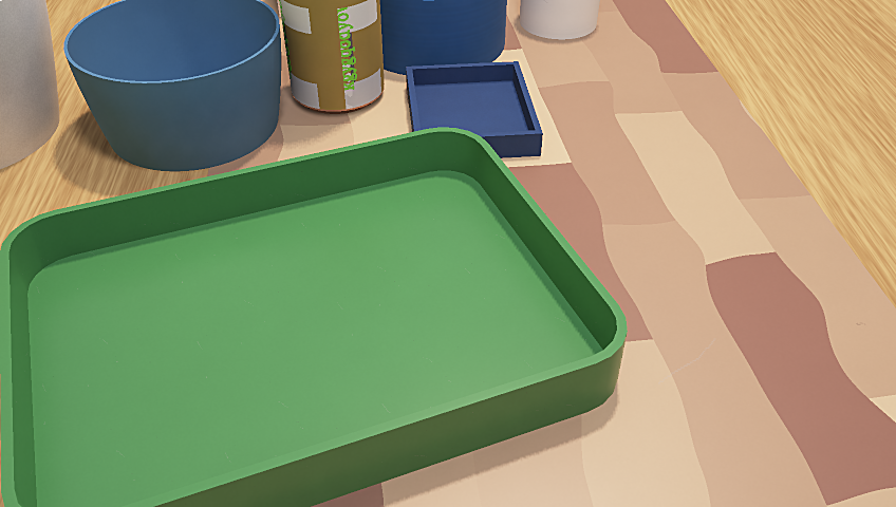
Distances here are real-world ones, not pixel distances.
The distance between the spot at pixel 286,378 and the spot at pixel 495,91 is 23.3 cm.
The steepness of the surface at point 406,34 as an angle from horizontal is 90°.
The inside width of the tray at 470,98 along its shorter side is 5.8 cm.
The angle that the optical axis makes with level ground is 41°.
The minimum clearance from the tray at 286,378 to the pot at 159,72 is 4.2 cm.
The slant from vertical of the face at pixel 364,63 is 0°.
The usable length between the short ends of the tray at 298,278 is 20.7 cm.
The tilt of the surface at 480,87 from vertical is 89°.
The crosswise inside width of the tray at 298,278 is 15.7 cm.
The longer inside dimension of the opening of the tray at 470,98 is 7.1 cm.
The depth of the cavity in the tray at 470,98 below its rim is 1.0 cm.
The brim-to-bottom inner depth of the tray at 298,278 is 2.3 cm.
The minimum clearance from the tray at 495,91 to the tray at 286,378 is 0.9 cm.
